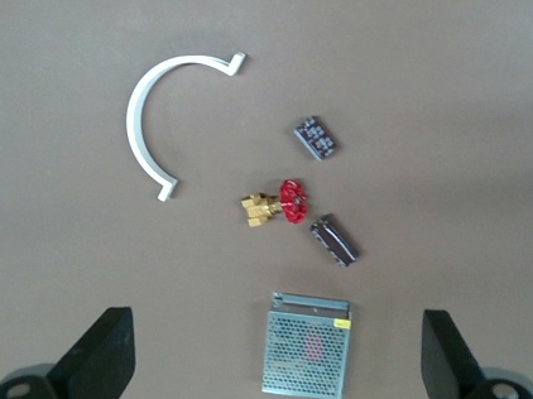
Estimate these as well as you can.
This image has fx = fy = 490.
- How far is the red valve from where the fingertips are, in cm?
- 39.5 centimetres away.
